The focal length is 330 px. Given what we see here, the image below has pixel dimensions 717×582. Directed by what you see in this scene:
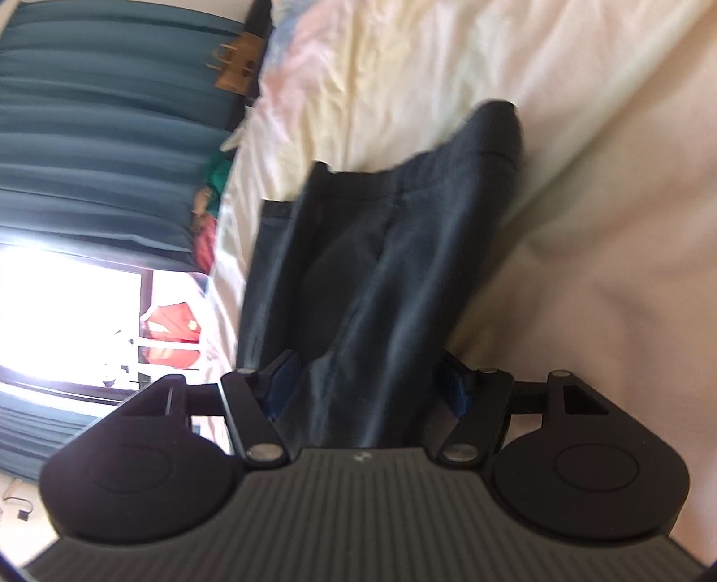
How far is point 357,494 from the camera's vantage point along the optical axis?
0.046 m

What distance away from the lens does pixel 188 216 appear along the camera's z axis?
4.890ft

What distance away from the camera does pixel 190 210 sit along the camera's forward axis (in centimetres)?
149.8

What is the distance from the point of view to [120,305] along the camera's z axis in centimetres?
157.2

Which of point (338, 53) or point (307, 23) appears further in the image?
point (307, 23)

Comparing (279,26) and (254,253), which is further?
(279,26)

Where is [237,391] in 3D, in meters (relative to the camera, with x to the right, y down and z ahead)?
(-0.034, 0.030, 0.082)

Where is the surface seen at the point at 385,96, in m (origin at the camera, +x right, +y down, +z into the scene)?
(0.017, -0.157, 0.258)

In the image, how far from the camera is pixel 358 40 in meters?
0.310

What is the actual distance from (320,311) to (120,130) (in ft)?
5.747

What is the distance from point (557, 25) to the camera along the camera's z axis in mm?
110

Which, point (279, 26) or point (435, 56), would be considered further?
point (279, 26)

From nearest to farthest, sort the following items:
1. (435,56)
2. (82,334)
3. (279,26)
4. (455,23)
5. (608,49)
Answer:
1. (608,49)
2. (455,23)
3. (435,56)
4. (279,26)
5. (82,334)

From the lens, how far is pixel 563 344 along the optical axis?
0.358 ft

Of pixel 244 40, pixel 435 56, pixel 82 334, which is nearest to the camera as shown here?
pixel 435 56

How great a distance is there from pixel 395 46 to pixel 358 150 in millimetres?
106

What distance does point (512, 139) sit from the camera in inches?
3.97

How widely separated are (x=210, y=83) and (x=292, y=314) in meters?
1.746

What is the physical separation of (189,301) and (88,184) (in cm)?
85.5

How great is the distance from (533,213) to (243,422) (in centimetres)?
13.2

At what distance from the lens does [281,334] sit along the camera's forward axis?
270 mm

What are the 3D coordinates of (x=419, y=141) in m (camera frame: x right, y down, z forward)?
(0.037, -0.093, 0.212)

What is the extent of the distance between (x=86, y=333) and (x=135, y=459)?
2.182 metres
